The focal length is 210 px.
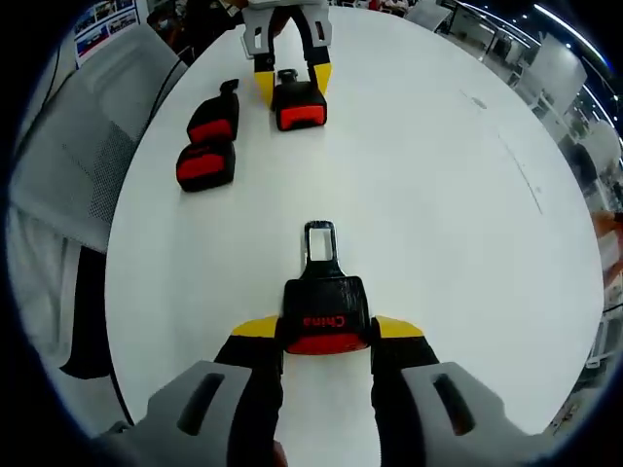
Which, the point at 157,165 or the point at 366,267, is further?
the point at 157,165

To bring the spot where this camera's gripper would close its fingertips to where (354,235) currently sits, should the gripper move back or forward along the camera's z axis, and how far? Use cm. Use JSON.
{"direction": "forward", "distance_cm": 3.1}

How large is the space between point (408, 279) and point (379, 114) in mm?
207

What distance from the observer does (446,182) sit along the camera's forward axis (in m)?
0.188

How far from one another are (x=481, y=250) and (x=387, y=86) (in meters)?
0.286

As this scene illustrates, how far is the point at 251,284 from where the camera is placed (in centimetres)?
13.7

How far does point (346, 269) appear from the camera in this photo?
14.6 cm

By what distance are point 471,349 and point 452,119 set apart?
1.069 ft

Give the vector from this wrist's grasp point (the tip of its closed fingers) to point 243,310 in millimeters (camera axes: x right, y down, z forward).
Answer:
(-54, -8, 4)

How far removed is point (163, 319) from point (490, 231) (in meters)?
0.326

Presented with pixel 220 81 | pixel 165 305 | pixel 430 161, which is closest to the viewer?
pixel 165 305

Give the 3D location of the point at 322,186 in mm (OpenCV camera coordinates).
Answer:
(6, -40, 173)

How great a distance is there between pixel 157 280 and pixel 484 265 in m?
0.300

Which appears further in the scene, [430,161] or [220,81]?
[220,81]

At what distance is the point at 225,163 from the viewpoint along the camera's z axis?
0.153 meters

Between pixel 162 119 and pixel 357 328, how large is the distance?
0.365 m

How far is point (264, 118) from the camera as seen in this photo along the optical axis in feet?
0.683

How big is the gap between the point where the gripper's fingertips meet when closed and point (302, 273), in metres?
0.040

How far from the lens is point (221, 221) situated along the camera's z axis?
15.5 cm

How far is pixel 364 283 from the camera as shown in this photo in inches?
5.60

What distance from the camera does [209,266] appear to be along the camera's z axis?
140 millimetres

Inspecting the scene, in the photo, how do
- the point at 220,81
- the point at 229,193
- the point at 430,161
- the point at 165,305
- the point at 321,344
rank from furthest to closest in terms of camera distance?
1. the point at 220,81
2. the point at 430,161
3. the point at 229,193
4. the point at 165,305
5. the point at 321,344

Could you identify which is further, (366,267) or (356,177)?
(356,177)

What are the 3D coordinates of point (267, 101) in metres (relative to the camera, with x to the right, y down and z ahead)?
(-0.057, -0.154, 0.201)

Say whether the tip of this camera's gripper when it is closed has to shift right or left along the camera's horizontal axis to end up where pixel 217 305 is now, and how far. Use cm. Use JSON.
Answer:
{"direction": "left", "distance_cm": 7.5}

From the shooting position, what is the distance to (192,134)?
0.161 m

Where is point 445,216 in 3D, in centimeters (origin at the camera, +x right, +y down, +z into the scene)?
(12.4, -1.6, 17.0)
